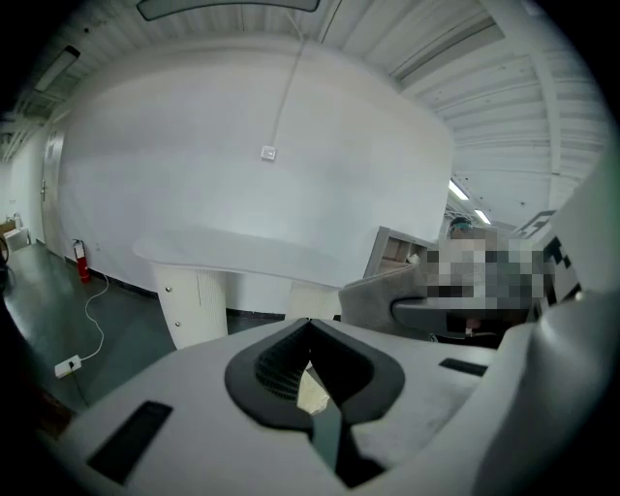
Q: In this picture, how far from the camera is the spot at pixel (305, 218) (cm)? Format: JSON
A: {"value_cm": 103.5}
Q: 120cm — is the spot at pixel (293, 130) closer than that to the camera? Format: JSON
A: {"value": true}
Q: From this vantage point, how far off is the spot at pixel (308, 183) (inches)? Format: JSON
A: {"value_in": 38.2}
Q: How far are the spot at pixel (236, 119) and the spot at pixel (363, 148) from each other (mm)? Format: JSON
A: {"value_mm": 947}
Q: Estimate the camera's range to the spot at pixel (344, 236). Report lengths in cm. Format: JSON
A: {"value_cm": 114.1}
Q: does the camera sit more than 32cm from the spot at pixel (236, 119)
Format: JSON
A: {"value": true}
